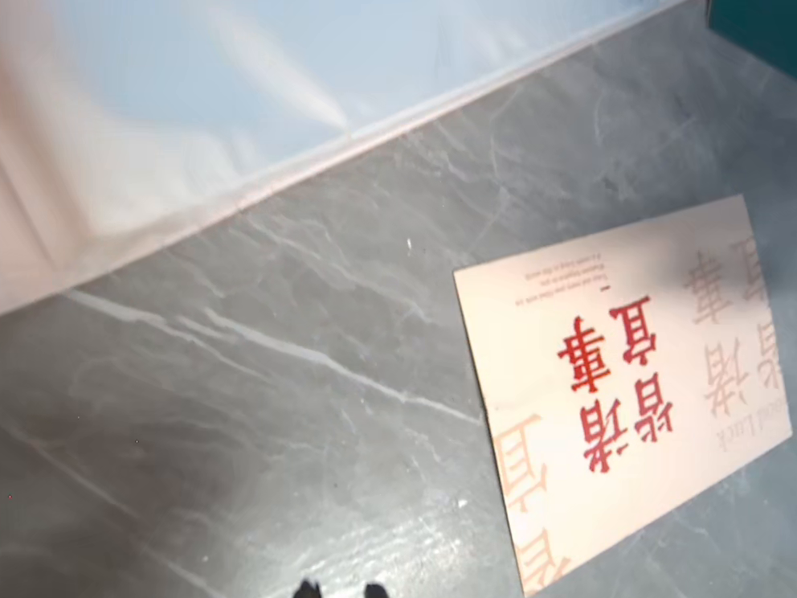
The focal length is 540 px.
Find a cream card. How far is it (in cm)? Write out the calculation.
Position in the image: (620, 325)
Edges: (595, 234), (663, 514)
Apparent size = sqrt((663 - 595)^2 + (514 - 234)^2) = 288 px
True size: about 9.2 cm
Distance = focal length * true size / apparent size = 540 * 9.2 / 288 = 17.2 cm
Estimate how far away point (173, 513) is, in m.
0.121
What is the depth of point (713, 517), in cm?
19.3
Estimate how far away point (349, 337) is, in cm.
14.1
